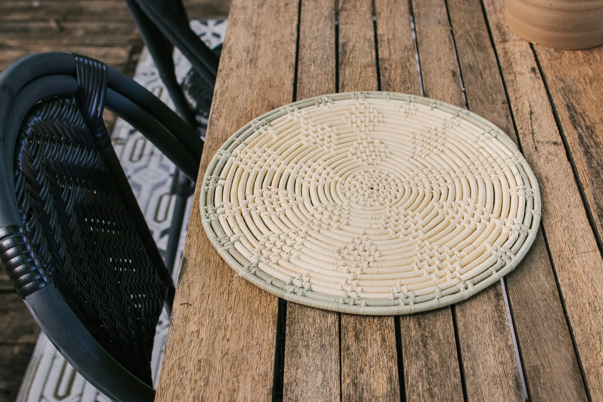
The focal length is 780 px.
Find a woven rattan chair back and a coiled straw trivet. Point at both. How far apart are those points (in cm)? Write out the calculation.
Woven rattan chair back: at (89, 234), depth ≈ 86.5 cm
Coiled straw trivet: at (371, 203), depth ≈ 86.9 cm
Offset across the image ≈ 31.6 cm
Depth offset = 86.9 − 86.5 = 0.4 cm
Total distance = √(offset across the image² + depth offset²) = √(31.6² + 0.4²) = 31.6 cm
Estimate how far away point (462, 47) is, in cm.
107.4
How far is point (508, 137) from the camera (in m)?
0.93
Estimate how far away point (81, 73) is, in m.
0.89
